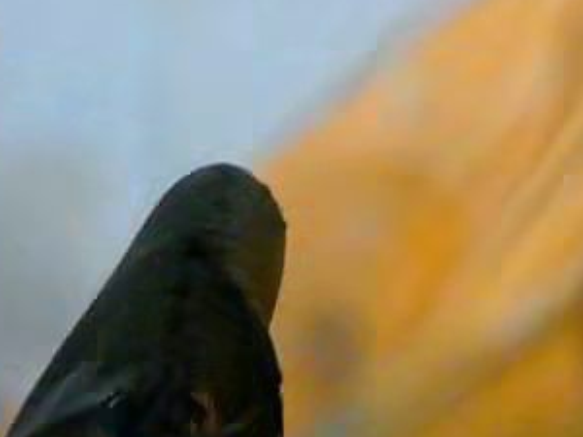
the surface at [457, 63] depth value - 7 in
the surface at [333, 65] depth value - 8 in
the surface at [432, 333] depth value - 6 in
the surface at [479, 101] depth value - 6 in
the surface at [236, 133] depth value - 8 in
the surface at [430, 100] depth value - 7 in
